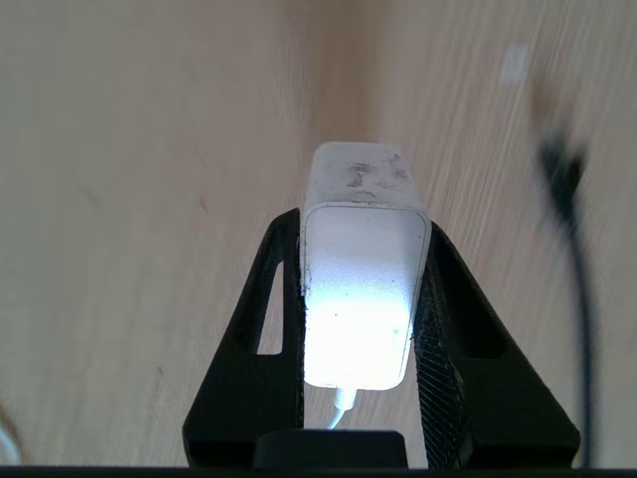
Operator: Please report the distance between the lens and pixel (389, 172).
Robot: 4.3 in
Operator: farther from camera: pixel (263, 76) or pixel (502, 381)?
Robot: pixel (263, 76)
Operator: what depth is pixel (439, 297) at
Robot: 3.7 in
Operator: At what distance from the camera does pixel (482, 80) appear?
Robot: 6.8 in
Operator: the depth at pixel (262, 58)?
Robot: 6.7 in
Operator: For this image, determine the depth of pixel (503, 141).
Robot: 7.0 in
